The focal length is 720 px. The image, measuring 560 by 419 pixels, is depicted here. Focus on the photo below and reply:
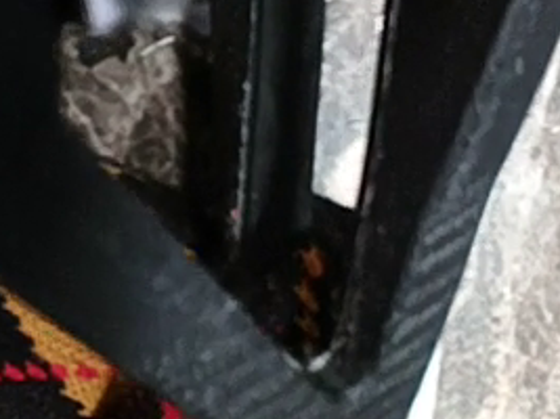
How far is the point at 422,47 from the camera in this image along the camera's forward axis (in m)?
0.06

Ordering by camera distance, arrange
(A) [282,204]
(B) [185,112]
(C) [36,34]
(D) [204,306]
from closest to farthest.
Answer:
(C) [36,34], (D) [204,306], (A) [282,204], (B) [185,112]

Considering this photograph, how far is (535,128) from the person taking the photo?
0.383 feet

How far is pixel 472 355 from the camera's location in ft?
0.38

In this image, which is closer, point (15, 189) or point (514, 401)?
point (15, 189)

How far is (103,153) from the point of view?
0.10m

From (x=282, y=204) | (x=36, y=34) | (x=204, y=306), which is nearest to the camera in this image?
(x=36, y=34)

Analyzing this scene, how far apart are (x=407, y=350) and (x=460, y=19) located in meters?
0.04

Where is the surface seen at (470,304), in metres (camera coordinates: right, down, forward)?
(0.031, 0.016, 0.116)

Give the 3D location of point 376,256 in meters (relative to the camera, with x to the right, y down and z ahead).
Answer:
(0.009, 0.004, 0.067)

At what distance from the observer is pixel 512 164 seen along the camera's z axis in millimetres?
116

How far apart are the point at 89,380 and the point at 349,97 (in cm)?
5.7

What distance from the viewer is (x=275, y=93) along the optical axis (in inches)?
3.13

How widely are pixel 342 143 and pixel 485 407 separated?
51mm

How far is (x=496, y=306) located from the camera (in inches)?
4.58

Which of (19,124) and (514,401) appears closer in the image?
(19,124)

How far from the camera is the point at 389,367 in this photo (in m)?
0.07

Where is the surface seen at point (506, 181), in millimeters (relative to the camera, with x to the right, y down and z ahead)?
(38, -4, 116)

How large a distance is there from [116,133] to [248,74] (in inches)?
1.32

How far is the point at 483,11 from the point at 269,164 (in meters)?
0.04

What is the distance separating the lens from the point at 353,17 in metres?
0.11

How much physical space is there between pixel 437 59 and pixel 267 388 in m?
0.03

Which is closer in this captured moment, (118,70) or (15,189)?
(15,189)
